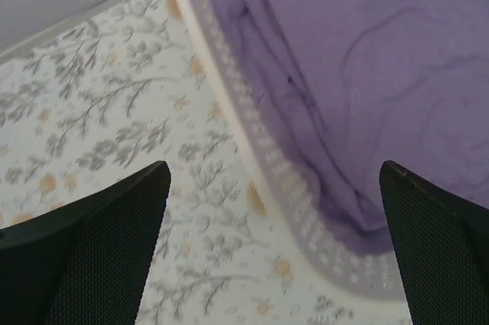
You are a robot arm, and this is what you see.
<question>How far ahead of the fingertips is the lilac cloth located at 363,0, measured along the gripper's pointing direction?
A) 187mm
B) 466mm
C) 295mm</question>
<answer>A</answer>
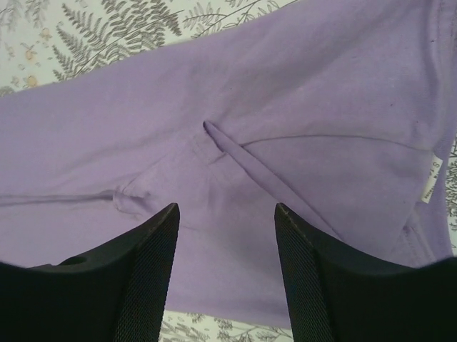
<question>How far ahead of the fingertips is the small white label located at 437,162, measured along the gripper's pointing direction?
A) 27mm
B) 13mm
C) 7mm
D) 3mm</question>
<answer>A</answer>
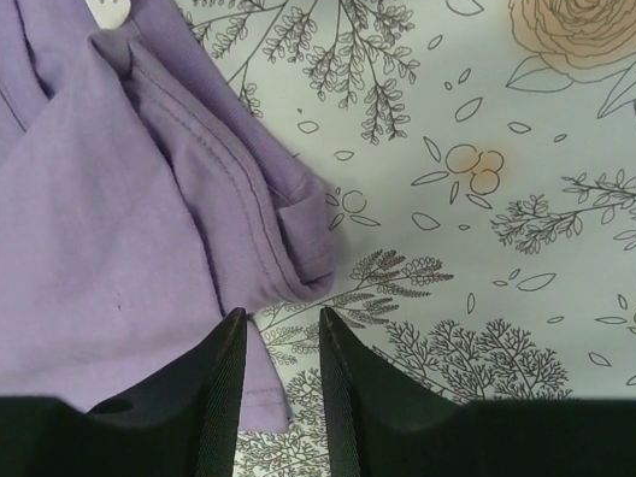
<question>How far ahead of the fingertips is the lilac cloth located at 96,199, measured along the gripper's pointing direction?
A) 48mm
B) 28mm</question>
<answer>A</answer>
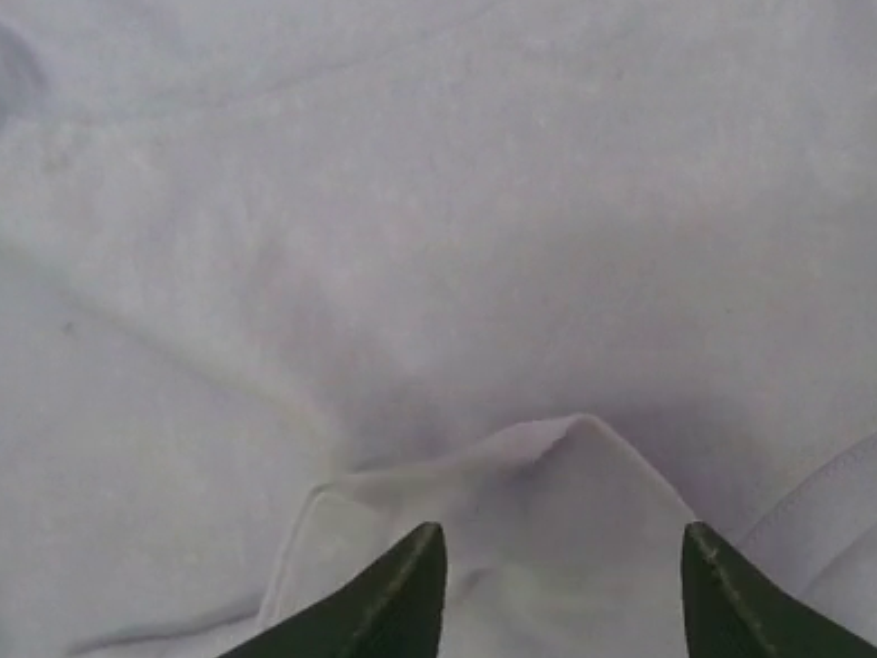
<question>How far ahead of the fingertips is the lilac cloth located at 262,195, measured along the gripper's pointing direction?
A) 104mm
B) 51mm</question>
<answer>A</answer>
